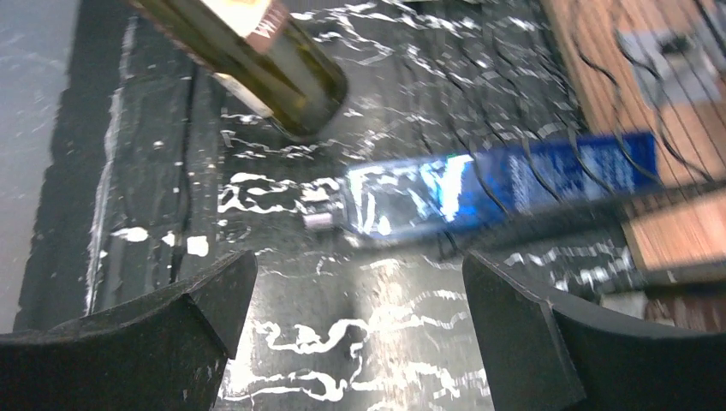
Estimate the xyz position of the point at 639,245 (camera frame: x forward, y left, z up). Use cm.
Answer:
(36.5, -27.5, -3.6)

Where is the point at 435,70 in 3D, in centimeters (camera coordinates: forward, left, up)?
(41.4, -8.0, 15.5)

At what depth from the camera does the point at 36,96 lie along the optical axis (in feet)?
1.176

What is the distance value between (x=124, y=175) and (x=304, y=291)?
20.3 cm

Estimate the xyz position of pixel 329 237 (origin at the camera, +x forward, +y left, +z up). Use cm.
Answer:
(34.7, 3.2, -2.6)

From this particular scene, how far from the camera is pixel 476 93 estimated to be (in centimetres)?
41.0

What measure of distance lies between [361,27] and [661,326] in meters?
0.422

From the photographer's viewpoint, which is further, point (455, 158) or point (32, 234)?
point (32, 234)

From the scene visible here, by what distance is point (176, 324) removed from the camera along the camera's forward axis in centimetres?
8.7

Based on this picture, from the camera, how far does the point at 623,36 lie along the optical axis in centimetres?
43.6

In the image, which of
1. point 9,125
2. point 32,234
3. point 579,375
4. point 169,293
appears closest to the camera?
point 579,375

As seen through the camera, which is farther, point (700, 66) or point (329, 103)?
point (700, 66)

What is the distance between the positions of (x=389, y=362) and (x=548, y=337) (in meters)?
0.263

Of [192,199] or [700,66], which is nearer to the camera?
[192,199]

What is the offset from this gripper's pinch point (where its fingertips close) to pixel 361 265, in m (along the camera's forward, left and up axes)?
(0.195, 0.000, -0.032)

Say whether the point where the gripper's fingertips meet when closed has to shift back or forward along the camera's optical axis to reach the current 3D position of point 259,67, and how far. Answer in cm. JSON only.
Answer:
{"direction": "forward", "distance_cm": 10.7}

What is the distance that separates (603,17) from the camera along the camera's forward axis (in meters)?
0.444

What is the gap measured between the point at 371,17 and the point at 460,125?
16.5cm

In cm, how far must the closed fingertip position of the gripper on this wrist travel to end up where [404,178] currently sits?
14.5

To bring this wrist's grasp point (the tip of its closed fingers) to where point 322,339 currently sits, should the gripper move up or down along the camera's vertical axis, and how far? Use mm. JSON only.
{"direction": "down", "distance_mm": 94}

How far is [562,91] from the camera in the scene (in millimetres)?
423

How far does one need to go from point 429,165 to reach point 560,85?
0.249m

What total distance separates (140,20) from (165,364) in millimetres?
440

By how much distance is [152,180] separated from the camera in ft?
1.150

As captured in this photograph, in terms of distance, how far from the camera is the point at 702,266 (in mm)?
367

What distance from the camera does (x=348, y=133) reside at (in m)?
0.381

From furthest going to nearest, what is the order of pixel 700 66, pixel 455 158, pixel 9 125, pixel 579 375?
1. pixel 700 66
2. pixel 9 125
3. pixel 455 158
4. pixel 579 375
